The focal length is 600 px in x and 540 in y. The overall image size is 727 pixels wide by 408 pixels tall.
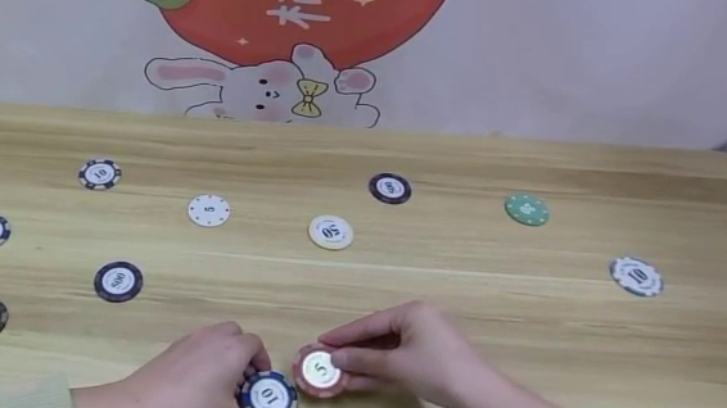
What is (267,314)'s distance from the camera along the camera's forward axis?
50.0cm

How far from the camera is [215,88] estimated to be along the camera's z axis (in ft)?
1.94

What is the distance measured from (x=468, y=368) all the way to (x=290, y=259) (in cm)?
18.3

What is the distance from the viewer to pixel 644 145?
718 millimetres

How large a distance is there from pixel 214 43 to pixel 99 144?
16.1 centimetres

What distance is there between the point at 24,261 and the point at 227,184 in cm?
20.0

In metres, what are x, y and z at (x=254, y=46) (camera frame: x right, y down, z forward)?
(-0.099, -0.164, 0.552)

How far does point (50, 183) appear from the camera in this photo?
520mm

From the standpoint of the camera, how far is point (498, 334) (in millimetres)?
543

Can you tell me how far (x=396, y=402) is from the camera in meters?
0.48

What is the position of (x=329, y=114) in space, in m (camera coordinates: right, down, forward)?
(-0.035, -0.104, 0.640)

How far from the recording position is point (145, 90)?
57.9 centimetres

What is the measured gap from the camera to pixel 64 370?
422mm

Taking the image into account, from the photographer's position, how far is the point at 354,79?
604 mm

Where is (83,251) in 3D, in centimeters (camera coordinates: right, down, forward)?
(-23.5, 4.8, 48.6)

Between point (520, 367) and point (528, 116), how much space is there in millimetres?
281
